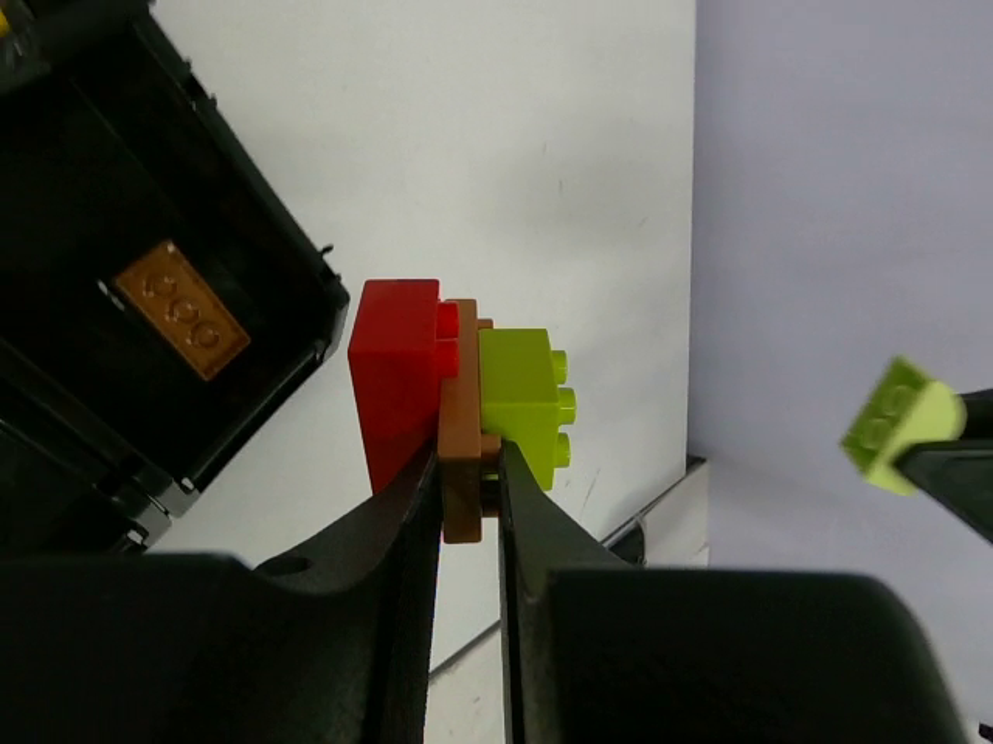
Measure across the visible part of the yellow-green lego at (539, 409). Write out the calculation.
Physical size: about 2.2 cm
Edges: (481, 409), (574, 409)
Apparent size = 574 - 481 = 93 px
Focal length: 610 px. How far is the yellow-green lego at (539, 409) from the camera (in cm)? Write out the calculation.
Distance = focal length * physical size / apparent size = 610 * 2.2 / 93 = 14.4 cm
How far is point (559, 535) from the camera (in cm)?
8.8
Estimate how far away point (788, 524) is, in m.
0.789
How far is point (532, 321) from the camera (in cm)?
51.9
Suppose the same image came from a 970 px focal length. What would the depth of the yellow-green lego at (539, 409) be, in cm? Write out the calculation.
Distance = focal length * physical size / apparent size = 970 * 2.2 / 93 = 22.9 cm
